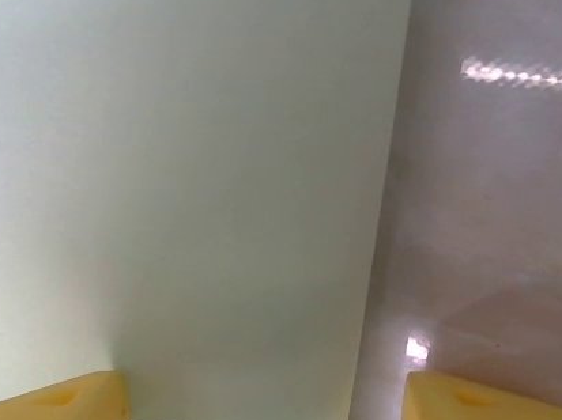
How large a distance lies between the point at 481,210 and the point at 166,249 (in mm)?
54

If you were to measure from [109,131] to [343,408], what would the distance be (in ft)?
0.22

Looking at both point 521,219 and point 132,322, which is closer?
point 521,219

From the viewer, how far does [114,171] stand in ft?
0.31

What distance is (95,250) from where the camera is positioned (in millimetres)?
101

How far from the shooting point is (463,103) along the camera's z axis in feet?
0.27

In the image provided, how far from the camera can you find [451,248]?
88 mm

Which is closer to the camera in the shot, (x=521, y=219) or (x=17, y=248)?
(x=521, y=219)

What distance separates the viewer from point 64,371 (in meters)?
0.11

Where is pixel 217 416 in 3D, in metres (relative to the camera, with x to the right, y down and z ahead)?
(-0.013, 0.041, 0.107)

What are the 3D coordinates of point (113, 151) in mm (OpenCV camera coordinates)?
(-30, -11, 95)

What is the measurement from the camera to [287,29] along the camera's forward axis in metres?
0.08

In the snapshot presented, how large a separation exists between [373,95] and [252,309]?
44mm

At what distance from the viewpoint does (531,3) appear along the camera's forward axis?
0.07 m

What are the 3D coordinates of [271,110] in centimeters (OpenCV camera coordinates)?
(-0.2, -1.6, 8.7)

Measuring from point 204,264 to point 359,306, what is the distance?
0.095 ft

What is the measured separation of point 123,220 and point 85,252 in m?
0.01

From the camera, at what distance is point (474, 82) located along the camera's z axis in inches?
3.13

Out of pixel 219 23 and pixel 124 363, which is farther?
pixel 124 363

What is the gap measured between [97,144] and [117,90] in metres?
0.01

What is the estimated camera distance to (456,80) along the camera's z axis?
8.1 cm
